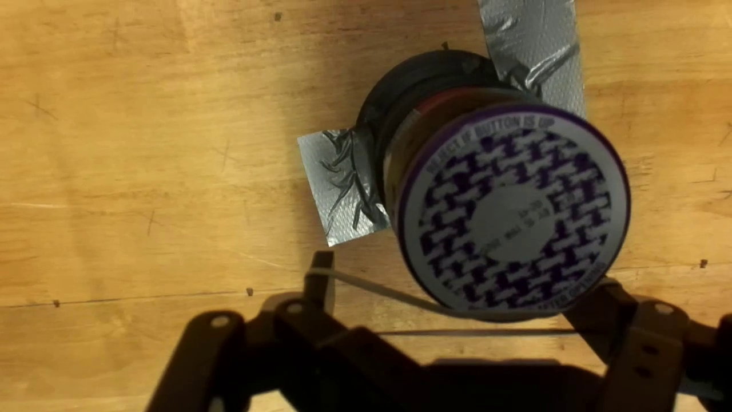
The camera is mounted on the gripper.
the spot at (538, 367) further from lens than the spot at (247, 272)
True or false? False.
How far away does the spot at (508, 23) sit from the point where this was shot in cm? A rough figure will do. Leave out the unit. 22
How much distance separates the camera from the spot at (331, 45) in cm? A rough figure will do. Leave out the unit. 23
